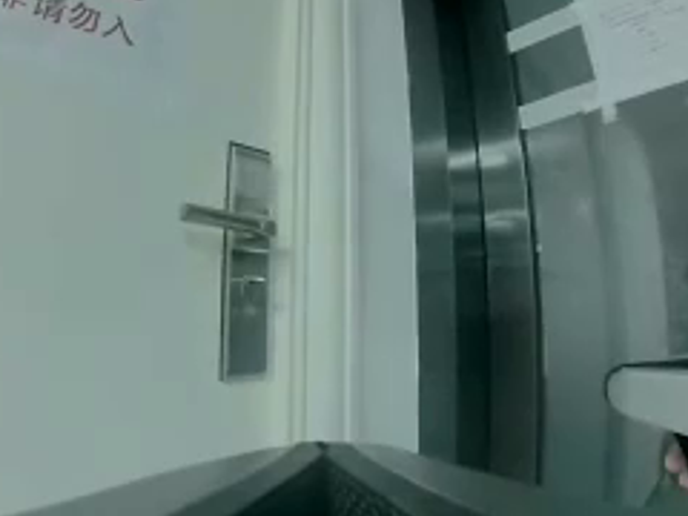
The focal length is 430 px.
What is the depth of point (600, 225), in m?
0.655
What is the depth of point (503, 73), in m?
0.821
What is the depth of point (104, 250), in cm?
46.7
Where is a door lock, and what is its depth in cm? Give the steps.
Location: (245, 265)
Endpoints: (229, 150), (229, 379)
Span in the image = 379 - 150 = 229 px
Physical span: about 31.4 cm
Depth = focal length * physical span / span in the image = 430 * 31.4 / 229 = 59.0 cm
